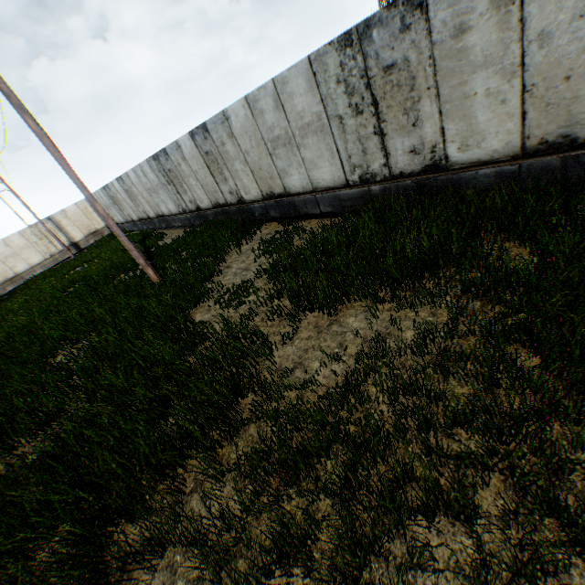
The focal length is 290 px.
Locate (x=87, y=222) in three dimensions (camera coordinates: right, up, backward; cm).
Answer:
(-1945, 663, -2772)

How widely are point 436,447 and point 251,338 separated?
3389 mm

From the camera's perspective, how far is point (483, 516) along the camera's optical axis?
2170 mm

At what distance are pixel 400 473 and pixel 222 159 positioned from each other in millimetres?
10612

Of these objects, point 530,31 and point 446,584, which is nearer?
point 446,584

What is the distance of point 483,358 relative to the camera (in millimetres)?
3092

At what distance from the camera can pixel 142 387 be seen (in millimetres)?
5109

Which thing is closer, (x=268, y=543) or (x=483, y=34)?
(x=268, y=543)

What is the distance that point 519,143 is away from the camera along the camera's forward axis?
4.97 metres

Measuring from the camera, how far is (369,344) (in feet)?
13.0

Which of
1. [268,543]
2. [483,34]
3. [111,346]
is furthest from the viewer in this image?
[111,346]

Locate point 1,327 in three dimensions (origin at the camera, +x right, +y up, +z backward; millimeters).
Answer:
(-13864, -1676, -13930)

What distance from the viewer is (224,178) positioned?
11094 mm

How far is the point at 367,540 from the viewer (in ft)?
7.64

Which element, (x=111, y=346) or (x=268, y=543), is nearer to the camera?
(x=268, y=543)

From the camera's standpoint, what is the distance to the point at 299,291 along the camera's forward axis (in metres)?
5.79

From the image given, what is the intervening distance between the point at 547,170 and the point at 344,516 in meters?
6.06

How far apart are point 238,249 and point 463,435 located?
7906 mm

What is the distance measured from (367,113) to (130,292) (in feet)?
28.6

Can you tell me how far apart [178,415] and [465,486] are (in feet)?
11.2

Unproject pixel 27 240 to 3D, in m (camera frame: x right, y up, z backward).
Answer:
(-22.69, 4.43, -25.08)

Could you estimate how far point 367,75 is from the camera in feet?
18.9

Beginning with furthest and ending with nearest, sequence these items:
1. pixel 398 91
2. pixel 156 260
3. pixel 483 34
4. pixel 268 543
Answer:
1. pixel 156 260
2. pixel 398 91
3. pixel 483 34
4. pixel 268 543
